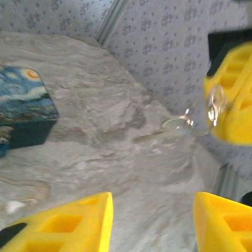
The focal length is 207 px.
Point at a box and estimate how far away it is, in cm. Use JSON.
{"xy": [16, 104], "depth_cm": 32.1}
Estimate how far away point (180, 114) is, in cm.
77.7
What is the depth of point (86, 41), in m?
0.773
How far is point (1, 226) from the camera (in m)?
0.274
